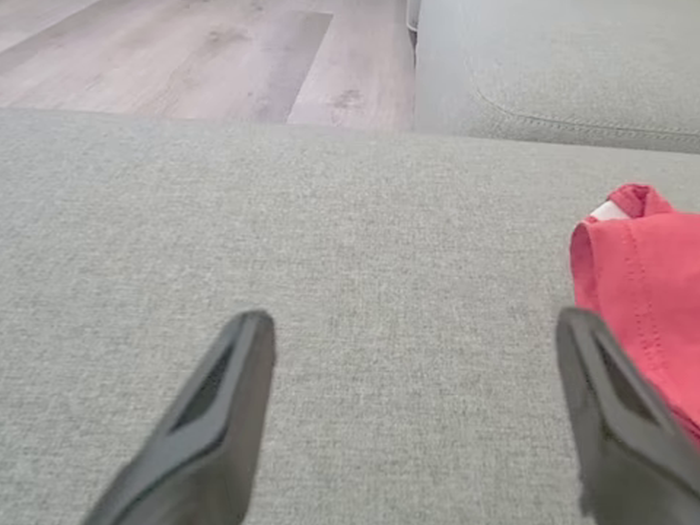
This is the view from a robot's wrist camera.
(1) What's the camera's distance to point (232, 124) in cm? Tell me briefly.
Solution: Around 46.4 cm.
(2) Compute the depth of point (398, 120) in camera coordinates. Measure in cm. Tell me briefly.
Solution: It's 153.6 cm away.
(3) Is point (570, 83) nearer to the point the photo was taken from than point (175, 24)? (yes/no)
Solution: Yes
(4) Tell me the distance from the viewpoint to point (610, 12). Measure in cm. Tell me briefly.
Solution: Depth: 84.3 cm.
